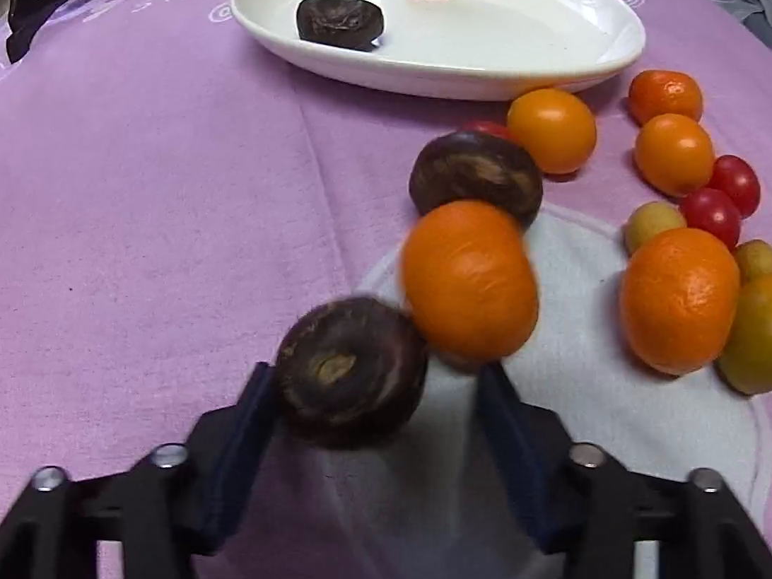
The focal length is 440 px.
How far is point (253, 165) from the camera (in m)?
0.17
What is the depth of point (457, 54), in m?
0.21
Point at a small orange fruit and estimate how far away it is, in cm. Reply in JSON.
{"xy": [463, 266], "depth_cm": 10.4}
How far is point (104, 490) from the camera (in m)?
0.07
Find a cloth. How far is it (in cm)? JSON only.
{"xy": [109, 231], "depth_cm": 15.4}
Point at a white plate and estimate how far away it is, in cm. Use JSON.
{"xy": [518, 24], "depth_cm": 24.1}
